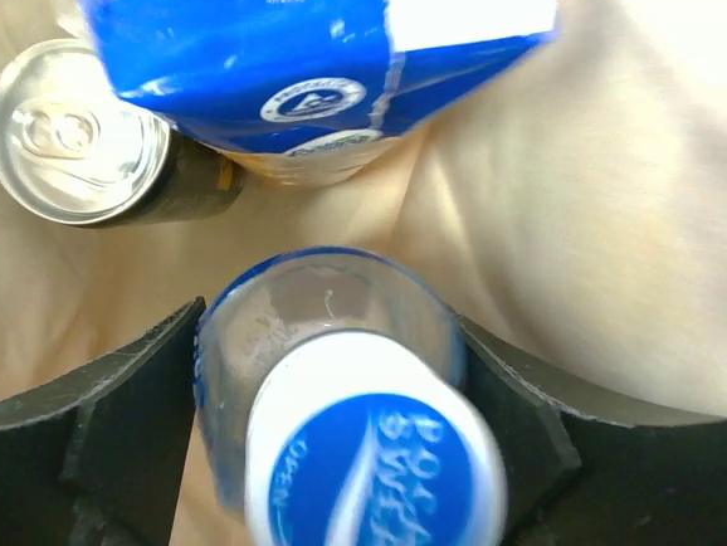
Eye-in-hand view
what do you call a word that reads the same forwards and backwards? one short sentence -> it's called a palindrome.
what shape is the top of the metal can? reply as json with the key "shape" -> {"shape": "round"}
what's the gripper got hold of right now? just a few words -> a bottle with a blue-and-white cap
I want to know how far the silver can at (77,147) is from the camera. I need it in metres. -> Approx. 0.144 m.
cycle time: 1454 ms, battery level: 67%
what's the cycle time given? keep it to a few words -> 1454 ms
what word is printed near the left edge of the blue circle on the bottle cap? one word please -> open
